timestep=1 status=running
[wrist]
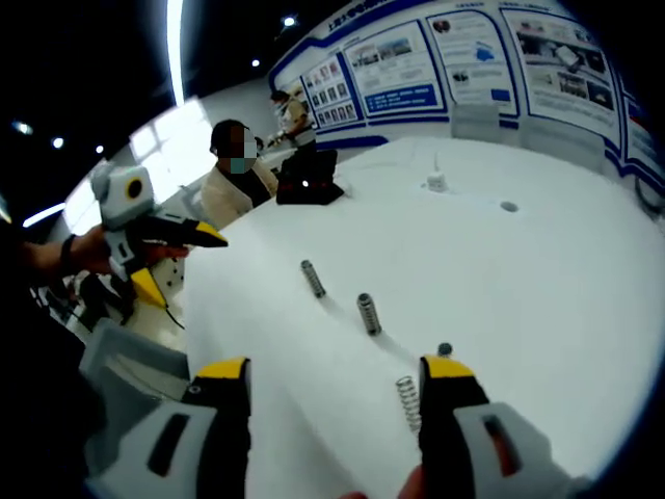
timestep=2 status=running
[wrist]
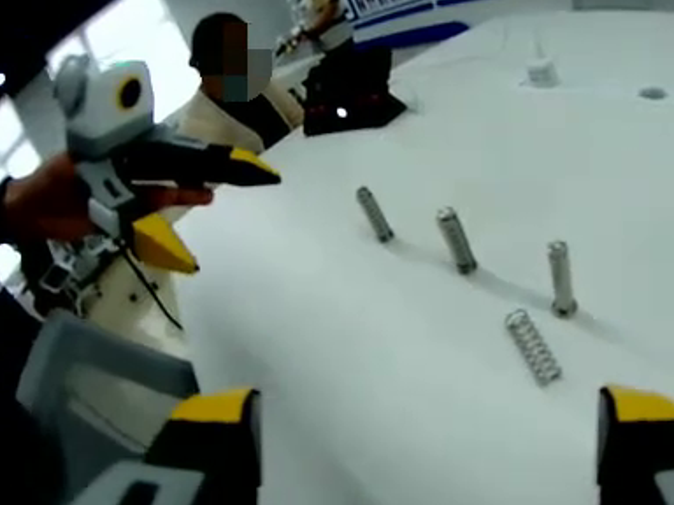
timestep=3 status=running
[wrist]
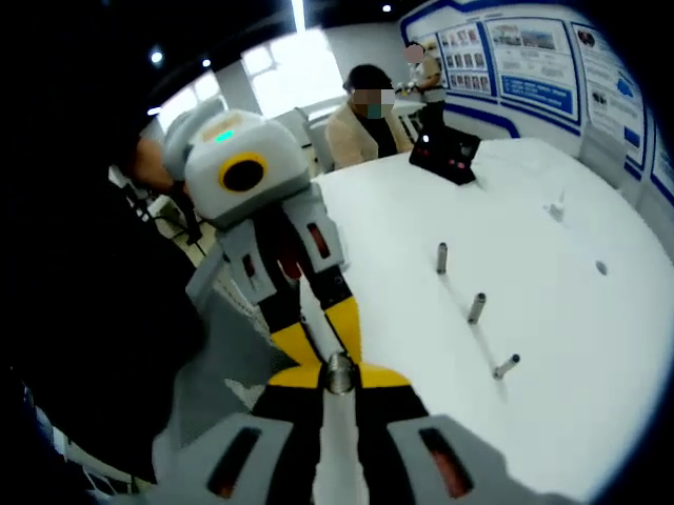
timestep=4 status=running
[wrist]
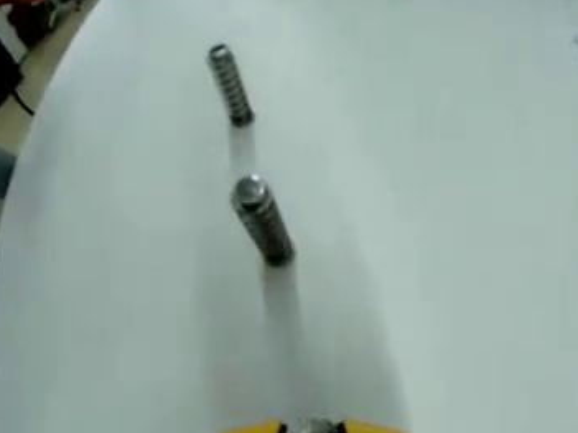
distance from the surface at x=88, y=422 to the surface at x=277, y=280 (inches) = 5.2
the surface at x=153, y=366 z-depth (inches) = 5.9
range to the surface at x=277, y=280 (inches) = 6.4
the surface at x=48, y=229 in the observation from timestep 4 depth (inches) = 8.2
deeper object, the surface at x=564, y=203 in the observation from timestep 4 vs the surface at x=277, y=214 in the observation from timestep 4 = surface at x=564, y=203 in the observation from timestep 4
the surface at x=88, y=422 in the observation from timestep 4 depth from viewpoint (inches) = 5.5
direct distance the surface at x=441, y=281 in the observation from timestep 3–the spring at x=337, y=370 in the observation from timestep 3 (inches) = 10.3
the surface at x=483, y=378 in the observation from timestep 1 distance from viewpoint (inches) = 5.5
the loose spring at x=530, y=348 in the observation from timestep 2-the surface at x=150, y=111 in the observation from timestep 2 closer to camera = loose spring at x=530, y=348 in the observation from timestep 2
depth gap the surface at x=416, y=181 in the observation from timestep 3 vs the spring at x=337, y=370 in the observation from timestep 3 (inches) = 17.2
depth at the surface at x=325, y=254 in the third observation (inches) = 5.6
